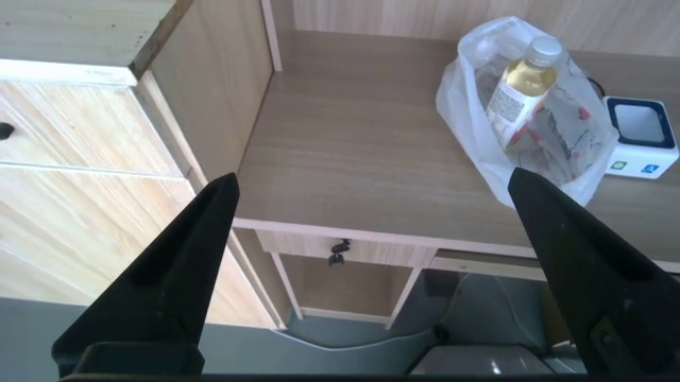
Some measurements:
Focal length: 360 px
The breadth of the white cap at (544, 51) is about 0.037 m.
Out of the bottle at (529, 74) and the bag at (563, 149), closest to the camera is the bottle.
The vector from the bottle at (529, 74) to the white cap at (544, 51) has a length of 0.031 m.
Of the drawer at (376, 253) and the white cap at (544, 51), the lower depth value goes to the white cap.
